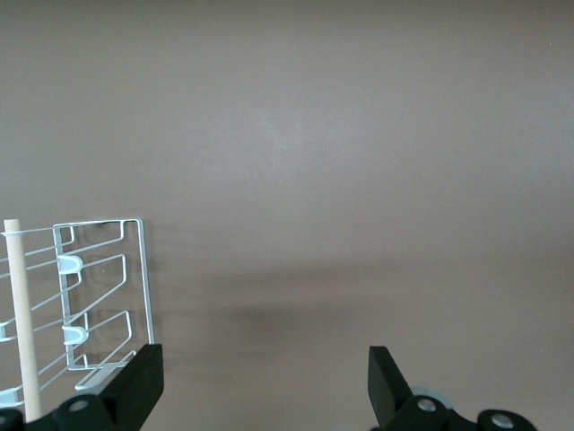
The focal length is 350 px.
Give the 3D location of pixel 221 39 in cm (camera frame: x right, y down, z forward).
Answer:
(-10.2, -26.6, 51.2)

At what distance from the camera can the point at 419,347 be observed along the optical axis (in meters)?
0.548

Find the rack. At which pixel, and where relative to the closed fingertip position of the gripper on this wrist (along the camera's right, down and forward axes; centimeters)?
(103, 300), offset (-28.1, 6.4, 37.5)

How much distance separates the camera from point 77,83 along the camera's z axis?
1.691ft

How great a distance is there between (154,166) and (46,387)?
391 millimetres

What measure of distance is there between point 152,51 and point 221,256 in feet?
1.057

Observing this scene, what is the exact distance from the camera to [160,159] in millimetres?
524

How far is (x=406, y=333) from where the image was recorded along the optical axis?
546 mm

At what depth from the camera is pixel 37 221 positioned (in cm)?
53.0

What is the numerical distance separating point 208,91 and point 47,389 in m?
0.530

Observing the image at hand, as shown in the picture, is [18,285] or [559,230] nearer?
[18,285]

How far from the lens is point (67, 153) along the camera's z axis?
0.523 m

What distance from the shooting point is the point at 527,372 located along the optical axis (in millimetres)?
552

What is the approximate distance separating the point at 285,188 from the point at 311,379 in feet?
1.002

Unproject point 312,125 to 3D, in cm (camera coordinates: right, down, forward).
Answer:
(3.4, -14.1, 52.2)

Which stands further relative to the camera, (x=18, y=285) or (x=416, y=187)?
(x=416, y=187)

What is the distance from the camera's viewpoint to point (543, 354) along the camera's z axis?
0.550 metres

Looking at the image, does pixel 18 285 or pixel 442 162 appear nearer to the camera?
pixel 18 285
